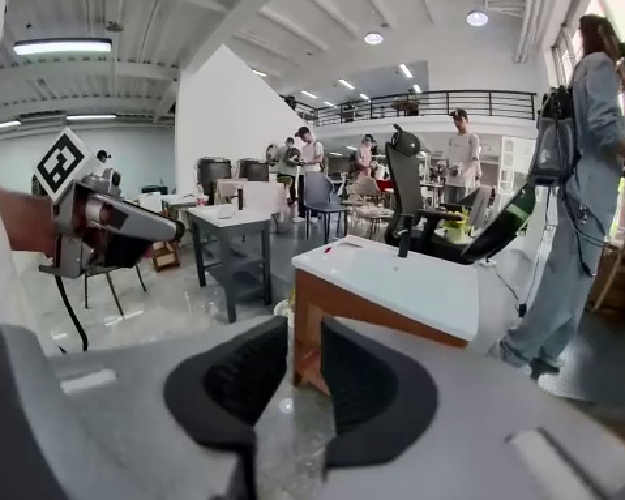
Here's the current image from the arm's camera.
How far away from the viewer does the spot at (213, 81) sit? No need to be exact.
8ft

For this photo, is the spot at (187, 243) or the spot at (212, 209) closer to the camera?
The spot at (212, 209)

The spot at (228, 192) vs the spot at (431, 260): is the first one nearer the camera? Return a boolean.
False

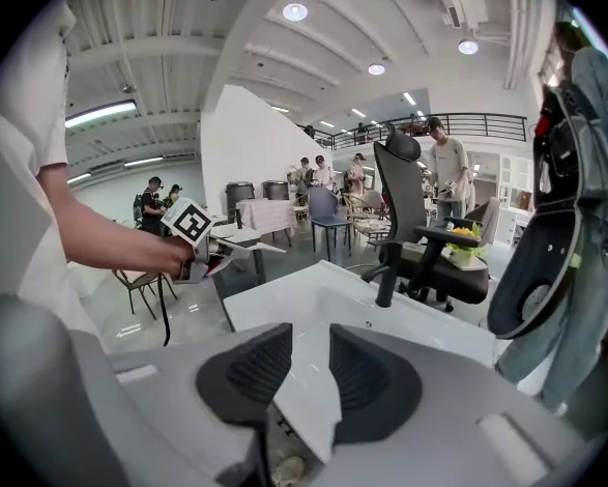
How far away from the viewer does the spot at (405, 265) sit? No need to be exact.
2ft

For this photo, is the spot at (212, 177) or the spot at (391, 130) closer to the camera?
The spot at (391, 130)

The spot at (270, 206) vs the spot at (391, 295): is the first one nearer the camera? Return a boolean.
False

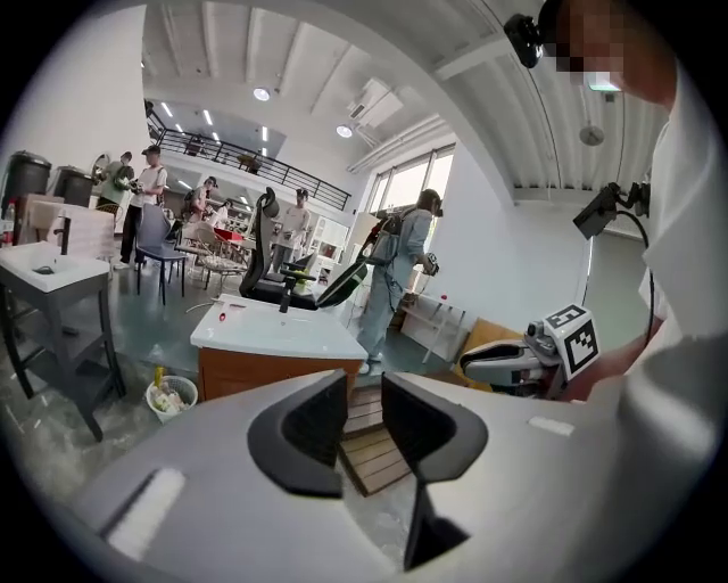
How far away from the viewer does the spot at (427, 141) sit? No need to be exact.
12ft

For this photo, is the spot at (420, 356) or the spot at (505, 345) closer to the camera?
The spot at (505, 345)

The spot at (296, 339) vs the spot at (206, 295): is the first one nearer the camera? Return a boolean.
True

